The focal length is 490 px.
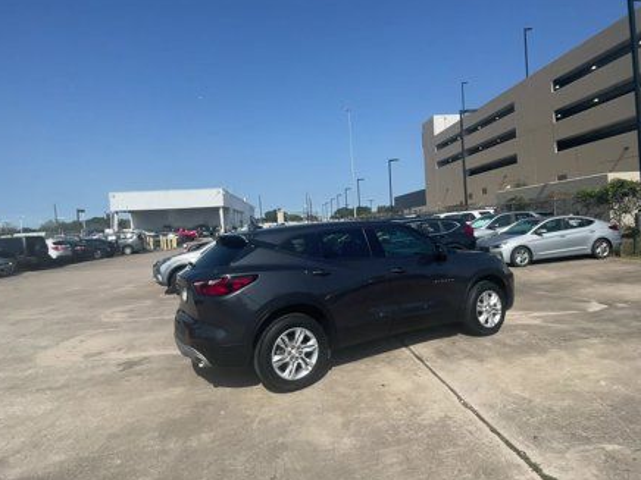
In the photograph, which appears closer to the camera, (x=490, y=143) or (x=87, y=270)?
(x=87, y=270)

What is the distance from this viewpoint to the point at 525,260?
45.6 feet

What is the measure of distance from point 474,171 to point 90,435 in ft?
237

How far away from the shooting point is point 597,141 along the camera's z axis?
41335 millimetres

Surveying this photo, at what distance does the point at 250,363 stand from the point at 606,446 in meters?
3.05

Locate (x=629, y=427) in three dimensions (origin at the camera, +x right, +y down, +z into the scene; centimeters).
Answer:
(232, 141, 362)

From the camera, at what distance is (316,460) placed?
357cm

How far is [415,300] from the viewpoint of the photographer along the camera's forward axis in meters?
5.59

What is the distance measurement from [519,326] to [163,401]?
4652 millimetres

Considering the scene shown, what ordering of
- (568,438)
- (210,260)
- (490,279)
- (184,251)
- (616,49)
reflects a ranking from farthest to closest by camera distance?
(616,49) → (184,251) → (490,279) → (210,260) → (568,438)

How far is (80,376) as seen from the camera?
19.9 ft

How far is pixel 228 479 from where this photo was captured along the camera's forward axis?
341 cm

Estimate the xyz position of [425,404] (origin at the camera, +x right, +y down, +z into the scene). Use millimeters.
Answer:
(932, 1449, 4318)

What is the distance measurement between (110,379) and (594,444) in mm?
5002

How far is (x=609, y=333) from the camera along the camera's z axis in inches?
239

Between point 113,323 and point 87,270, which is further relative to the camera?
point 87,270

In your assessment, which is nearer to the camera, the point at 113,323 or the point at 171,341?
the point at 171,341

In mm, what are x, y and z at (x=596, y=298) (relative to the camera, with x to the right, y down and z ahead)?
(4808, 1023, 8385)

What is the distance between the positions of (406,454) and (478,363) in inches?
80.8

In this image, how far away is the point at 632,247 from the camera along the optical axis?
48.9ft

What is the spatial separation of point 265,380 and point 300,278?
1052 mm

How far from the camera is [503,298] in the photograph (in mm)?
6427

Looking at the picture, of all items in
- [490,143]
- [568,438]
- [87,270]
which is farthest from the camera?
[490,143]
